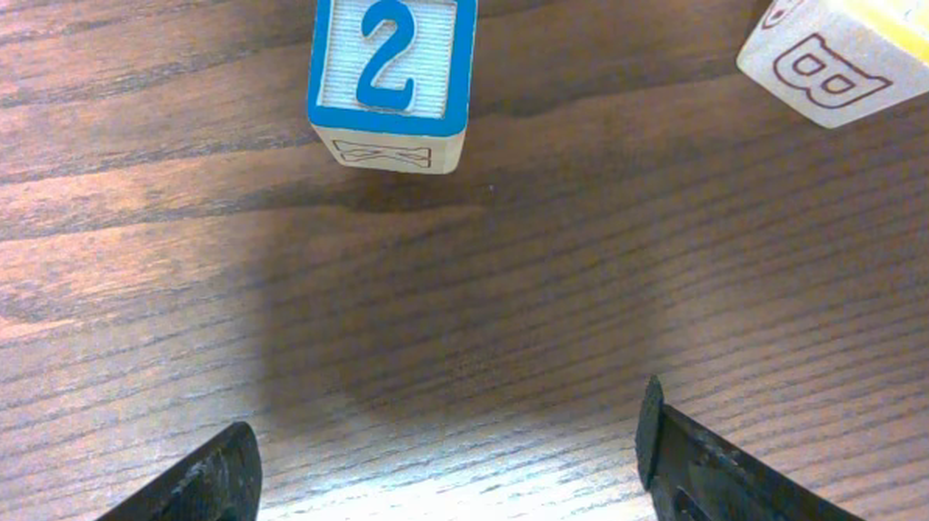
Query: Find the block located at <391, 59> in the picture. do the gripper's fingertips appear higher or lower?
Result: Lower
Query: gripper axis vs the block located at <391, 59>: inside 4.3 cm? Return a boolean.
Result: False
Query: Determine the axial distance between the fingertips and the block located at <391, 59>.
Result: ~3.0 cm
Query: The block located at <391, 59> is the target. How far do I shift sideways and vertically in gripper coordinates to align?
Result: 0.9 cm left, then 6.9 cm up
